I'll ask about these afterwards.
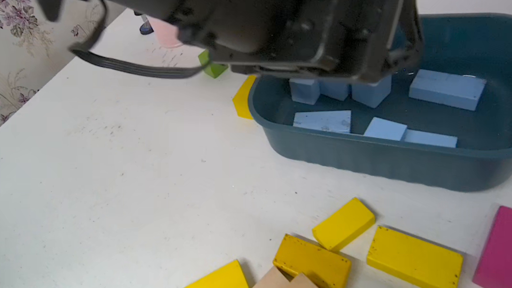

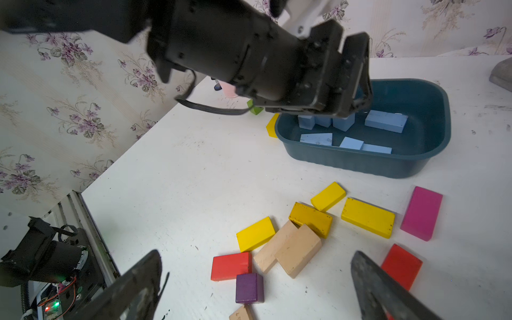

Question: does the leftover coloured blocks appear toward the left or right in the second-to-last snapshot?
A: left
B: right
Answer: B

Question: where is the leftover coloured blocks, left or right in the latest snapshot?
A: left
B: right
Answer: B

